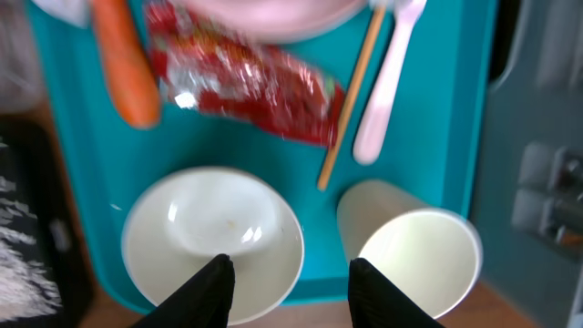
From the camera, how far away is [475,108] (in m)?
0.222

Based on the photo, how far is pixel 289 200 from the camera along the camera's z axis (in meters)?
0.242

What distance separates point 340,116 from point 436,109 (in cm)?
7.9

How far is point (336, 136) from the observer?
210 millimetres

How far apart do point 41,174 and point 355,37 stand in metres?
0.239

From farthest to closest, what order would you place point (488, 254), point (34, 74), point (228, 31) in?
point (488, 254) → point (34, 74) → point (228, 31)

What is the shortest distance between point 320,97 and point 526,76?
0.132 metres

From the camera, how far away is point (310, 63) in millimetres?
213

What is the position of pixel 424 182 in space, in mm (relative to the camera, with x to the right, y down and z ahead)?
(110, 15, 247)

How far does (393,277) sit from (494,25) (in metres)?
0.191

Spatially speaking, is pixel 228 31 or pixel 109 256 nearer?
pixel 228 31

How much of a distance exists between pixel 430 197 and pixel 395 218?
0.110 metres

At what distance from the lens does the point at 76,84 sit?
203 millimetres

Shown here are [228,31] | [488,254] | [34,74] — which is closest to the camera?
[228,31]

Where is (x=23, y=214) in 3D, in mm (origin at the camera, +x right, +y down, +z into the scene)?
(-211, 39, 229)

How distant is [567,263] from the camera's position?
0.562ft

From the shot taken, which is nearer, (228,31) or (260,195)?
(228,31)

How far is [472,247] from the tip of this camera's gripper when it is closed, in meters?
0.129

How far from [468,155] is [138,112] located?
0.243 m

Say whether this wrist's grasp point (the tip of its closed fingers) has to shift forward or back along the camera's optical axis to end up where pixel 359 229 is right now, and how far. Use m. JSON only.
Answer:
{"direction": "forward", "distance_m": 0.087}

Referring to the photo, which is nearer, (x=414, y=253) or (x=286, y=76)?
(x=286, y=76)

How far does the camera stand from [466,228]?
16.3 cm

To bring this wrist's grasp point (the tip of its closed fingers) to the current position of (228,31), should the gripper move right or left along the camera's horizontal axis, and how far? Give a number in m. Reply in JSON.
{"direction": "left", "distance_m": 0.037}

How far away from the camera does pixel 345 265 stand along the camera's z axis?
264 mm

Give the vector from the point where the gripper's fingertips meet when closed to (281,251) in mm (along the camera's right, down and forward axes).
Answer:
(-7, 34, 136)

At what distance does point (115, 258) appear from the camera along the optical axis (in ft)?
0.782

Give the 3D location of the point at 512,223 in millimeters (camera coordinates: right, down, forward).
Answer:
(155, 42, 207)
